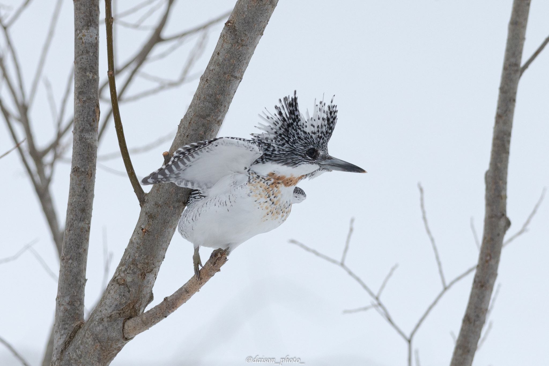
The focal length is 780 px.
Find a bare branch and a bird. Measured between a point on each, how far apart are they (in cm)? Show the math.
Bare branch: pixel (494, 192), depth ≈ 130.7 cm
Bird: pixel (250, 176), depth ≈ 109.5 cm
Offset in the image plane ≈ 40.3 cm
Depth offset = 130.7 − 109.5 = 21.2 cm
Distance = √(offset in the image plane² + depth offset²) = √(40.3² + 21.2²) = 45.5 cm
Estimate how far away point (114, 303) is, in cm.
115.3
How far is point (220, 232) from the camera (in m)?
1.10
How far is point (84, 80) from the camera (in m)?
1.19
